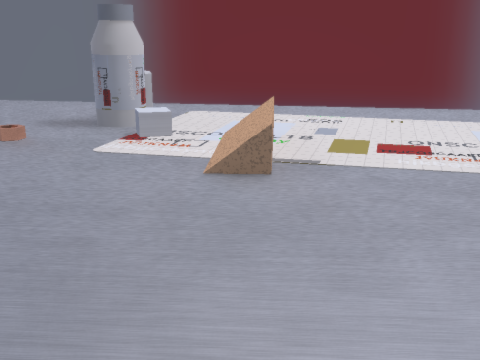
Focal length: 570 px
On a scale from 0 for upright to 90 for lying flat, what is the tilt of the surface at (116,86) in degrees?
0
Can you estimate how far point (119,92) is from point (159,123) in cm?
6.7
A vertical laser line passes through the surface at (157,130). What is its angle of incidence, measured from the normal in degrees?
90
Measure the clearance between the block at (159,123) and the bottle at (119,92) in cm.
3.4
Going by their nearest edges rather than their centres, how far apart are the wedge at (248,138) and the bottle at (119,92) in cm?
8.6
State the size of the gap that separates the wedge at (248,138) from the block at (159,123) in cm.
4.0
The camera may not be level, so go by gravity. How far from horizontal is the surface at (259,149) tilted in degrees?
90
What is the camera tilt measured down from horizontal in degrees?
15
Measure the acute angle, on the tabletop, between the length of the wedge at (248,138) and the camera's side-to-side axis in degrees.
86
